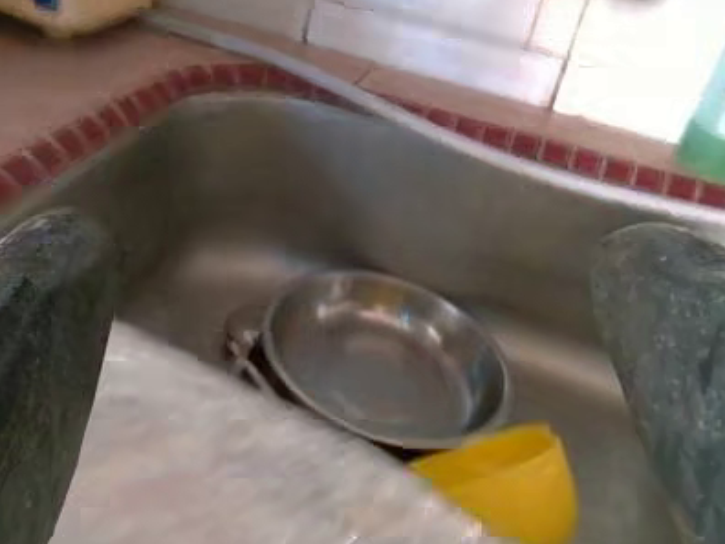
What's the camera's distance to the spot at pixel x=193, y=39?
51.3 centimetres
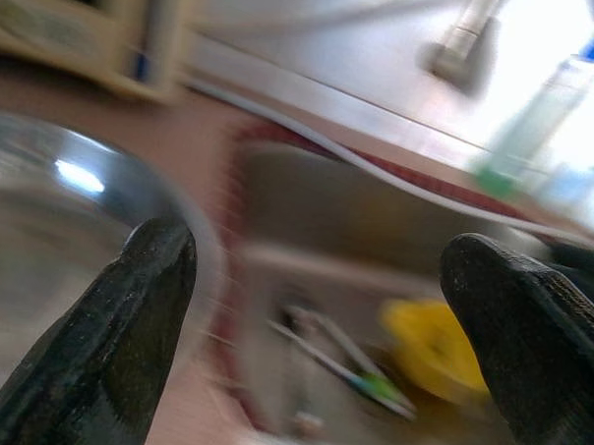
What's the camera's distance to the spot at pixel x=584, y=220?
56.3 centimetres
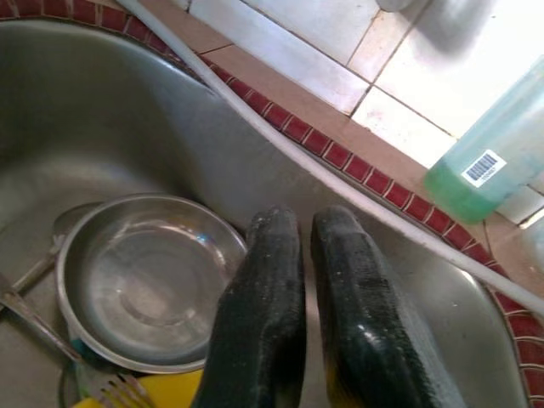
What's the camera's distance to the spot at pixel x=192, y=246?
33.6 centimetres
